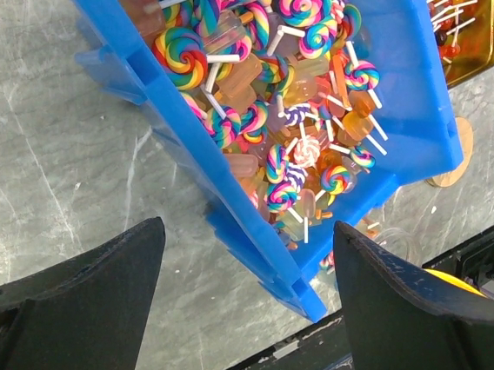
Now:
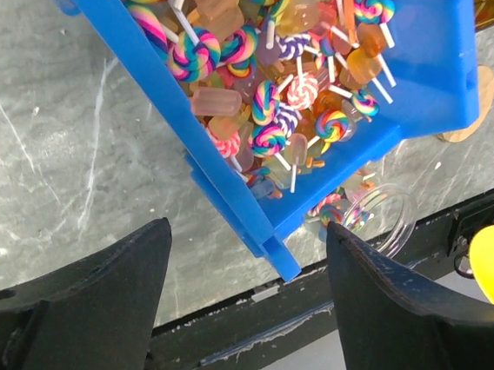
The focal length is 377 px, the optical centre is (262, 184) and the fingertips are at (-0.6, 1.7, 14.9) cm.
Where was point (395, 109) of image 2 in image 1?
[389, 160]
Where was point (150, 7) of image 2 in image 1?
[187, 92]
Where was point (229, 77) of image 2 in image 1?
[245, 144]
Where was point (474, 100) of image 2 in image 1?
[457, 146]
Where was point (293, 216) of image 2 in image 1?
[310, 264]
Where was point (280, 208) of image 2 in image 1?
[298, 256]
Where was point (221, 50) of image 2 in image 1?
[240, 122]
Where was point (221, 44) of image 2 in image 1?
[240, 117]
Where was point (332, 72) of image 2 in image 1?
[331, 133]
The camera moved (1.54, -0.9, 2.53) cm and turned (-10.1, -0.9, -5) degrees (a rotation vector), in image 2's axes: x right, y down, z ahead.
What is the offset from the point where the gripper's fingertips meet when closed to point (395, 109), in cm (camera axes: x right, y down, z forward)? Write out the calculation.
Match in image 1: (389, 160)
Lens distortion: small
With the camera's turn undone = (389, 160) rotated by (10.1, 0.9, 5) degrees = (403, 104)
Shift in x = 403 − 395 = 8 px, too small to triangulate
Depth by eye ≈ 26.8 cm
Right of the camera = (x − centre x) × depth / focal length = (395 − 262) × 26.8 / 377 = 9.5 cm
Down from the camera = (y − centre y) × depth / focal length = (109 − 184) × 26.8 / 377 = -5.3 cm
From the fingertips = (right, down, depth) − fingertips = (9.5, -5.3, 26.8) − (-0.6, 1.7, 14.9) = (10.1, -7.0, 11.9) cm
Is that point where the fingertips would close? no
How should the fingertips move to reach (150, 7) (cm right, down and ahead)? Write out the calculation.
Match in image 1: (187, 92)
Lens distortion: small
With the camera's turn undone = (187, 92) rotated by (10.1, 0.9, 5) degrees = (200, 12)
Shift in x = 200 − 150 = 50 px
Pixels from centre = 200 − 262 = -62 px
Depth = (focal length × move right − pixels from centre × move ahead) / shift = (377 × 1.54 − (-62) × 2.53) / 50 = (580.58 − (-156.86)) / 50 = 737.44 / 50 = 14.7 cm
Right of the camera = (x − centre x) × depth / focal length = (150 − 262) × 14.7 / 377 = -4.4 cm
Down from the camera = (y − centre y) × depth / focal length = (7 − 184) × 14.7 / 377 = -6.9 cm
From the fingertips = (right, down, depth) − fingertips = (-4.4, -6.9, 14.7) − (-0.6, 1.7, 14.9) = (-3.8, -8.6, -0.2) cm
Is that point where the fingertips would close? no
